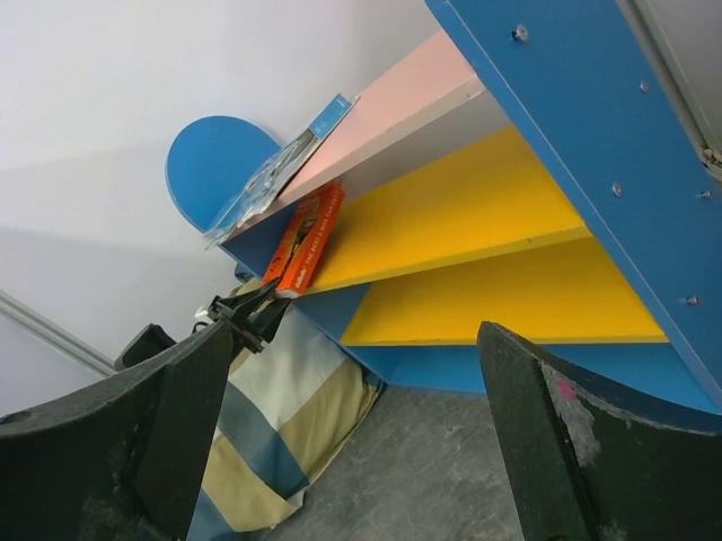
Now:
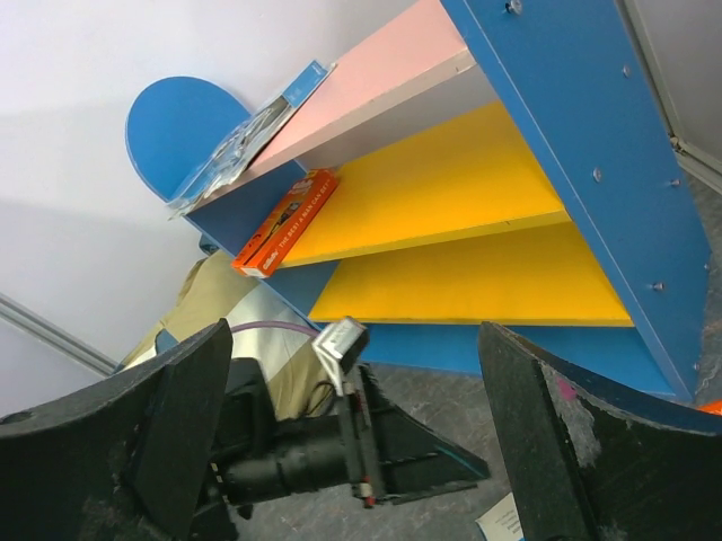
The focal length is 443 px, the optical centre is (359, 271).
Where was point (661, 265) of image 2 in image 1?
[695, 278]
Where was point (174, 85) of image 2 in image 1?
[210, 123]
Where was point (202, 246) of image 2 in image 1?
[237, 274]
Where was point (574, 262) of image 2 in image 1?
[604, 278]
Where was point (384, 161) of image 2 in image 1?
[409, 186]
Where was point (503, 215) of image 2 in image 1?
[525, 233]
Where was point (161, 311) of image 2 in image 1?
hidden
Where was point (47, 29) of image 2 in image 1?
[99, 81]
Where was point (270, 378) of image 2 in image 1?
[304, 402]
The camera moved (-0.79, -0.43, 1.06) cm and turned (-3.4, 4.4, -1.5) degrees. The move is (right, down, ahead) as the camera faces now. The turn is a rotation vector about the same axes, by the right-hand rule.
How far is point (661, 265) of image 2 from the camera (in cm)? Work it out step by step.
In image 1: (695, 278)
Lens distortion: small
Without the rotation = (695, 278) rotated by (3.4, -4.4, 1.5) degrees = (644, 260)
Disparity in x = 644 - 661 = -17 px
Pixels from centre = 644 - 359 = 285 px
Depth = (focal length * move right - pixels from centre * move ahead) / disparity = (443 * (-0.79) - 285 * 1.06) / (-17) = (-349.97 - 302.1) / (-17) = -652.07 / (-17) = 38.4 cm
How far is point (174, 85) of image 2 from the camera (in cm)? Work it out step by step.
In image 1: (210, 123)
Lens distortion: small
Without the rotation = (210, 123) rotated by (3.4, -4.4, 1.5) degrees = (172, 84)
Disparity in x = 172 - 174 = -2 px, too small to triangulate
Estimated depth ~ 62.5 cm
